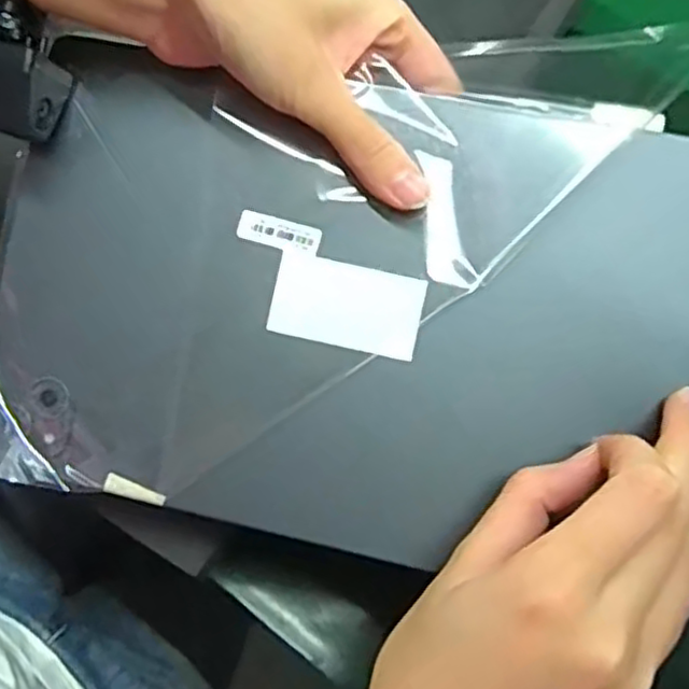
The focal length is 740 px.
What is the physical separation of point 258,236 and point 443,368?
82mm

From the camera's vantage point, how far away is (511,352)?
264 millimetres

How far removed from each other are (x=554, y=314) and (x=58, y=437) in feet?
0.611

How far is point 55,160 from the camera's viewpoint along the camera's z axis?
278mm

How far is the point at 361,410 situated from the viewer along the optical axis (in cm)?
26.7

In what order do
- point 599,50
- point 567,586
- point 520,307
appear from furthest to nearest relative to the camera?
point 520,307 > point 599,50 > point 567,586

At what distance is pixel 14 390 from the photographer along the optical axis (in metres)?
0.271

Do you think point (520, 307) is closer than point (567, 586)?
No

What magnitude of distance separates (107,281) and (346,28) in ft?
0.414

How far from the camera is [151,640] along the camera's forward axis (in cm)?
52.1

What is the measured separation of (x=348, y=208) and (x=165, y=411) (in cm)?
10.0

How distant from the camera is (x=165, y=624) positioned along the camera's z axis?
53.3 centimetres

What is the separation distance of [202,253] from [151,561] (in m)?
0.356

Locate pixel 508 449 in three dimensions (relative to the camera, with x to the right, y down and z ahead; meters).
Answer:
(0.056, 0.036, 0.263)

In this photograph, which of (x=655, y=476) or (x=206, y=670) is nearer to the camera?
(x=655, y=476)

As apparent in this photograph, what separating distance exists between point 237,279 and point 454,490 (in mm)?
109

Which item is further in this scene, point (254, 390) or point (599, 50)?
point (254, 390)

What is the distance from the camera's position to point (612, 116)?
26.6cm

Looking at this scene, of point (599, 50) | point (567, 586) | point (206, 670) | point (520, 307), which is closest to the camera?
point (567, 586)

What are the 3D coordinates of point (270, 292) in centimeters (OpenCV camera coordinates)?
(-2.7, -1.9, 26.9)

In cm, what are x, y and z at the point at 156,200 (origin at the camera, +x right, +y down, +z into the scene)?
(-7.1, -5.4, 27.5)

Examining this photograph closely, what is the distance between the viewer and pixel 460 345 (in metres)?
0.265

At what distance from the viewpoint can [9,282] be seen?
0.273m
